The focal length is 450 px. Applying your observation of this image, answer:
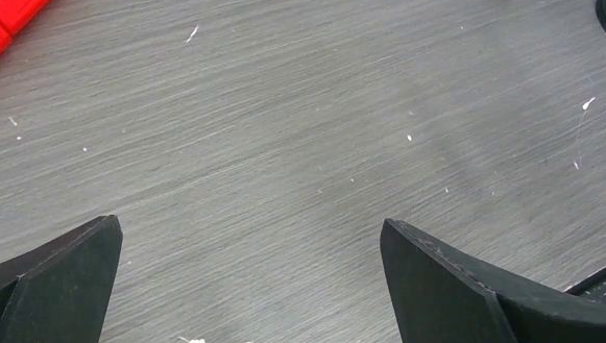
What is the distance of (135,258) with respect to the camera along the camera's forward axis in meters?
0.349

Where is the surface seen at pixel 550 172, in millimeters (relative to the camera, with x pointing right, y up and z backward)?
(251, -1, -486)

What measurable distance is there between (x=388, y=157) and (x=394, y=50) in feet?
0.430

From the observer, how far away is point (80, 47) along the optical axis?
406mm

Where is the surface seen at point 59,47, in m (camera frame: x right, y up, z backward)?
(-0.228, 0.117, -0.401)

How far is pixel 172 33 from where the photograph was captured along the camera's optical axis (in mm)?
438

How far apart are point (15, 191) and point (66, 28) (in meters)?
0.167

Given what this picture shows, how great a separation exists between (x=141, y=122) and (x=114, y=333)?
0.589ft

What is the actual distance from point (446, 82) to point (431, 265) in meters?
0.423

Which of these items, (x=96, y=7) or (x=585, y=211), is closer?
(x=96, y=7)

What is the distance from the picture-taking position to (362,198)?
42.0 cm

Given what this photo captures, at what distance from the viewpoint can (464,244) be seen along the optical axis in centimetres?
42.9

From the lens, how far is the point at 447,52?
20.35 inches

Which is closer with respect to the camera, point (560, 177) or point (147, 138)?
point (147, 138)

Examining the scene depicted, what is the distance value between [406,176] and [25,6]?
377mm

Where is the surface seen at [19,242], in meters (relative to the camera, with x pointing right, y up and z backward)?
(-0.222, -0.056, -0.330)

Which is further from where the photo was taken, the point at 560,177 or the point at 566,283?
the point at 560,177

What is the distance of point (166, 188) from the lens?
0.377m

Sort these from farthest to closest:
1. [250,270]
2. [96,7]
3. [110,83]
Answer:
1. [96,7]
2. [110,83]
3. [250,270]

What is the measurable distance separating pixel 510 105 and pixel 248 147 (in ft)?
0.964

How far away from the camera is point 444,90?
49.4cm

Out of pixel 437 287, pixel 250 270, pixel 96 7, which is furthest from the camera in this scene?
pixel 96 7

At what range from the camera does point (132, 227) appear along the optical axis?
0.357 metres
